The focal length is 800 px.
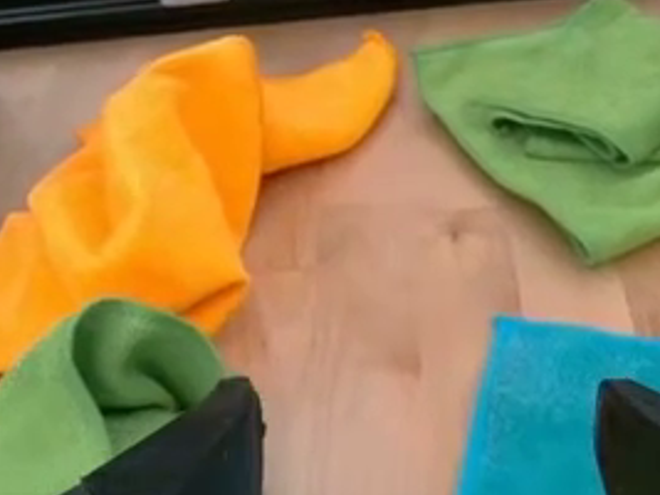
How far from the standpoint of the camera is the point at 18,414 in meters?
0.275

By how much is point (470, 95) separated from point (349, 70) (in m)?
0.077

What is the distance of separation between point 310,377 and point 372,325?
0.038 m

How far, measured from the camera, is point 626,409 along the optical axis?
94 mm

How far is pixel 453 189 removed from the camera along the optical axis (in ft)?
1.381

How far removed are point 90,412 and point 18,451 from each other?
26 mm

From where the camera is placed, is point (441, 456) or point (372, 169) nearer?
point (441, 456)

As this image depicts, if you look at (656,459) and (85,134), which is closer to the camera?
(656,459)

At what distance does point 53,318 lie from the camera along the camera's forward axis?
1.167ft

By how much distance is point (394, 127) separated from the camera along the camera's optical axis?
1.529ft

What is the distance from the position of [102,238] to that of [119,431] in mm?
93

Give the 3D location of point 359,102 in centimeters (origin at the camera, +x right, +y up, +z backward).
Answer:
(1.7, 8.2, -46.5)

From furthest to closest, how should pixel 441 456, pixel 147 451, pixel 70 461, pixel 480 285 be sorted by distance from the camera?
pixel 480 285
pixel 441 456
pixel 70 461
pixel 147 451

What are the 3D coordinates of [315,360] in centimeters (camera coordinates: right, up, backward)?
(-0.6, -5.0, -35.3)

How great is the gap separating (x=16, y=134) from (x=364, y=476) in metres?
0.331

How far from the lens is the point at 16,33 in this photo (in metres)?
0.583

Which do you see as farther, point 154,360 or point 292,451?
point 292,451

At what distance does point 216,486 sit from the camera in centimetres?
8.1

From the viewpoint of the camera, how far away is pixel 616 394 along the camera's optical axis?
0.099 m

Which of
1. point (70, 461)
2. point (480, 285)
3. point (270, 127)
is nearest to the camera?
point (70, 461)

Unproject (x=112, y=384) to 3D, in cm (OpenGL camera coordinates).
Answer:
(-7.7, -4.9, -28.5)

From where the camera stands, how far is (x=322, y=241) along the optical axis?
0.406 meters

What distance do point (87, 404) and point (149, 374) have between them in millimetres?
28
